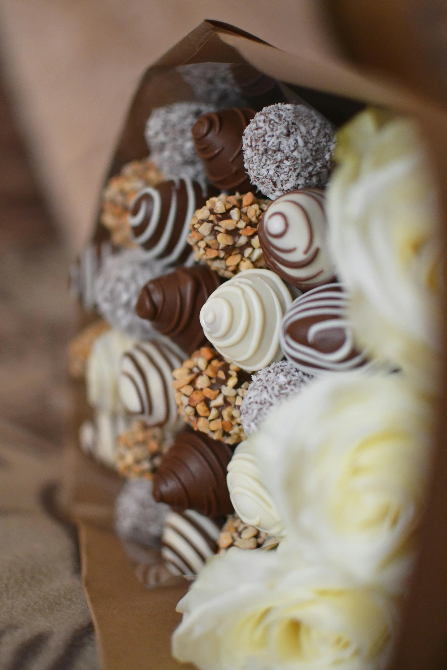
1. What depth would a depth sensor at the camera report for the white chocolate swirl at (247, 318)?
Somewhere near 31.6 centimeters.
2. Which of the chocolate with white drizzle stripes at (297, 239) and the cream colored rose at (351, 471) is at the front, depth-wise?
It's the cream colored rose.
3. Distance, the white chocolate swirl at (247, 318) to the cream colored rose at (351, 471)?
roughly 8.2 centimeters
